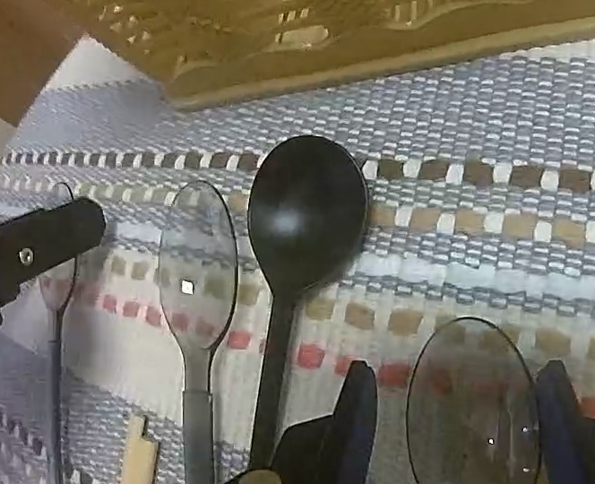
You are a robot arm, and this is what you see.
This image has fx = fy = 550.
Q: Give a pixel on a wooden stick, and its distance along the optical axis in cm.
A: [140, 469], 18.1 cm
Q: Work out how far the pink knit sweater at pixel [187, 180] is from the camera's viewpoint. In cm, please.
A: Pink knit sweater not found.
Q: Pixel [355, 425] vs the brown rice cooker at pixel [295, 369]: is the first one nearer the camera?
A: Brown rice cooker not visible.
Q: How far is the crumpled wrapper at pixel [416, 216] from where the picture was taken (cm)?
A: Not in the image.
